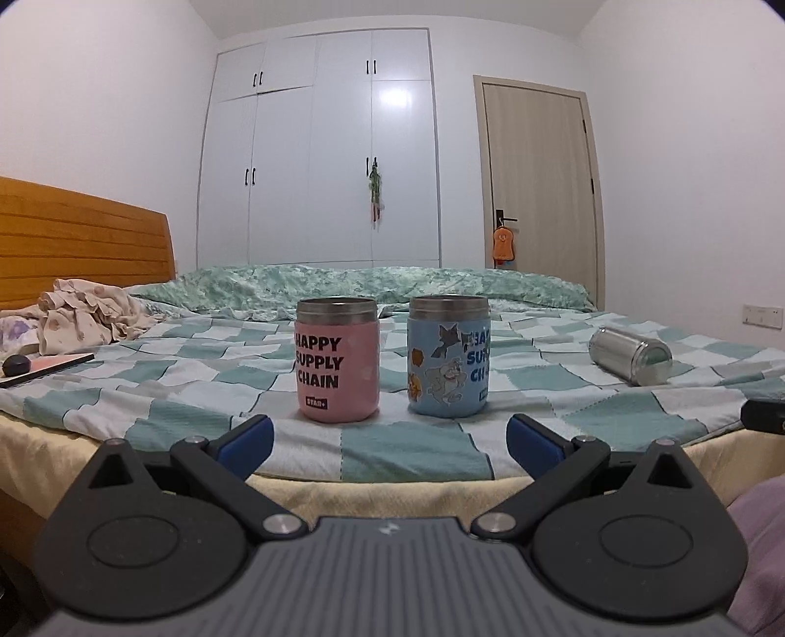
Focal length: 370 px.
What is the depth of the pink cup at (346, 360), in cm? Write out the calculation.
Actual span ~ 7.8 cm
Edges: (296, 360), (378, 360)
Apparent span = 378 - 296 = 82 px
Depth = focal length * actual span / apparent span = 370 * 7.8 / 82 = 35.2 cm
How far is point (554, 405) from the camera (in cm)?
34.3
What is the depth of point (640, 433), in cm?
24.7
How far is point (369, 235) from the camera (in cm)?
237.6
